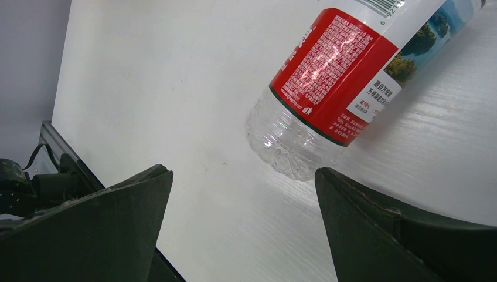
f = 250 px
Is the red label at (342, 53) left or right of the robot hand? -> right
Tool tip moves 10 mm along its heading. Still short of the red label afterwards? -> yes
